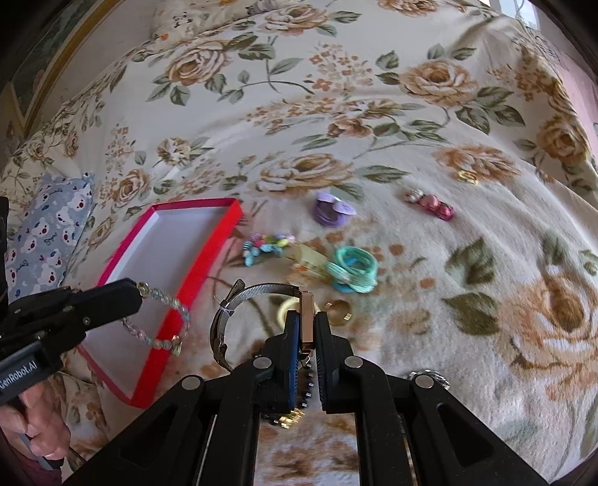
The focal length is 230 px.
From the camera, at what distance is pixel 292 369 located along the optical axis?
0.245ft

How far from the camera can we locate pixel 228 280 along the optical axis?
9.65 inches

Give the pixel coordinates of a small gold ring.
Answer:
(339, 312)

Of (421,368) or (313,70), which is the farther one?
(313,70)

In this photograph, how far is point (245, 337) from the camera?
0.621 ft

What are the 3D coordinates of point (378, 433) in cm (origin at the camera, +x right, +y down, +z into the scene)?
(2.1, 4.9, 4.3)

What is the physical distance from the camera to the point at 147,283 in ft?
0.92

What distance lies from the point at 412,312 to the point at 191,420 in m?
0.17

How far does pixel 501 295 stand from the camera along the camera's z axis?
0.453ft

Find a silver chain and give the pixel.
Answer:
(442, 380)

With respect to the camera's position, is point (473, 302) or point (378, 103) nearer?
point (473, 302)

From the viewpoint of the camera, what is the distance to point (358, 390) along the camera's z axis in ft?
0.21

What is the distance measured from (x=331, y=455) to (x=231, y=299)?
12.3cm

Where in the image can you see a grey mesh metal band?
[258,291]

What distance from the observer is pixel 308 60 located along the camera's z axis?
1.355 feet

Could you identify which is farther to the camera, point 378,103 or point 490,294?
point 378,103

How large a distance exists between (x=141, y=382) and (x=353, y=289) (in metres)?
0.22

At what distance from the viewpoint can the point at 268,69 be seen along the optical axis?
1.410 ft

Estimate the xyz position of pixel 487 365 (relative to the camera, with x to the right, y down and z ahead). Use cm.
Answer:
(13.5, 8.5, 10.7)

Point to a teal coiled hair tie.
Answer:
(352, 268)

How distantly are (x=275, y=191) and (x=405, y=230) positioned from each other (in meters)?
0.19
